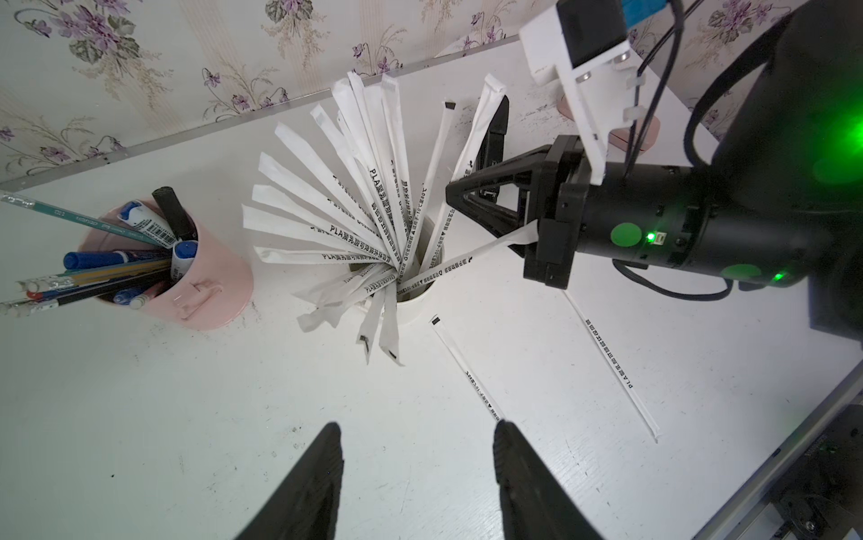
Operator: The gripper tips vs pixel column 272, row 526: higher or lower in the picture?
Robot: higher
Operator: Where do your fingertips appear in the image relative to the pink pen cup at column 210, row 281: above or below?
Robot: below
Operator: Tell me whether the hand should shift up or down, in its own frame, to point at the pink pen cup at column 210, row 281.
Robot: down
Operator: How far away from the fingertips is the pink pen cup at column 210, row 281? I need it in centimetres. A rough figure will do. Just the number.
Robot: 28
